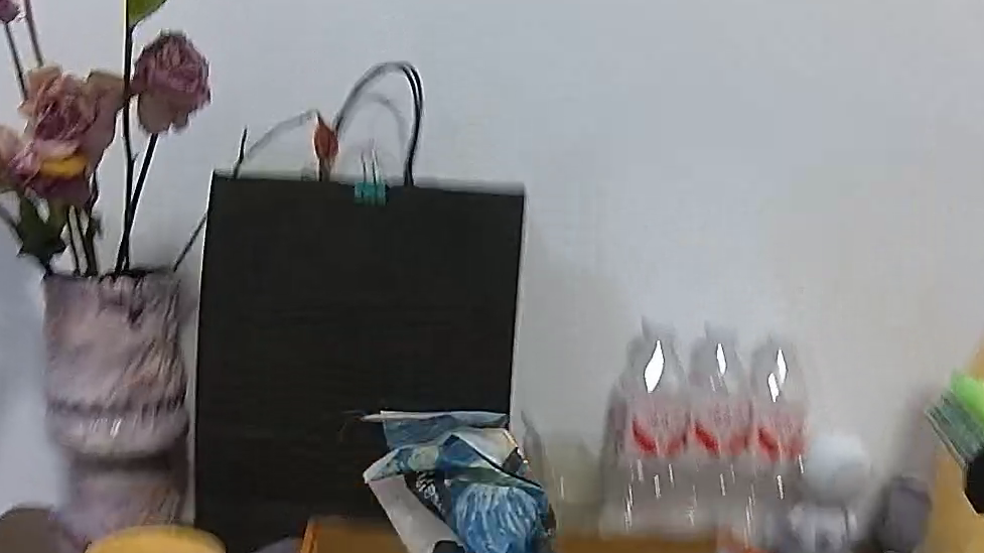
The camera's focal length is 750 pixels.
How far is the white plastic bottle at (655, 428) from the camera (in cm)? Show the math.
Real size ≈ 7.4 cm
Edges: (607, 428), (689, 428)
Size in pixels = 689 - 607 = 82 px
Distance = focal length × real size / size in pixels = 750 × 7.4 / 82 = 67.7 cm
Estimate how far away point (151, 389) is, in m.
0.561
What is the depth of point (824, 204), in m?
0.685
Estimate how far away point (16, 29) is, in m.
0.579
